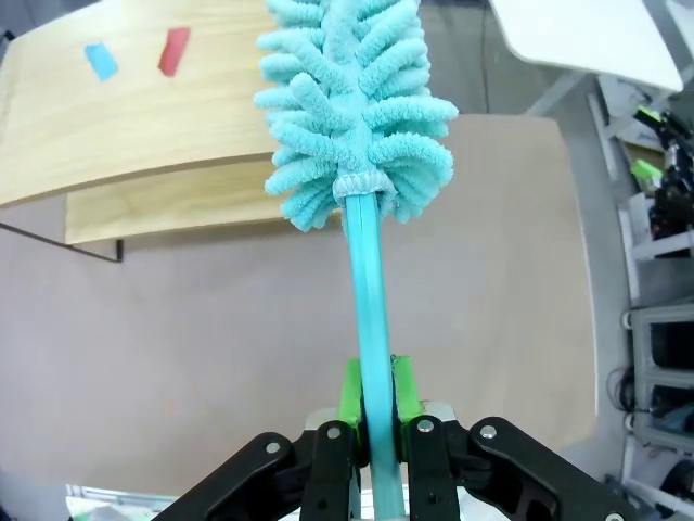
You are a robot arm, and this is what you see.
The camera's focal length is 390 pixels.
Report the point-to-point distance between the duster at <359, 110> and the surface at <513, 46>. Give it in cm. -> 76.7
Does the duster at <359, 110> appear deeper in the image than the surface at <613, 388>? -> no
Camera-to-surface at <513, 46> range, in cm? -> 67.1
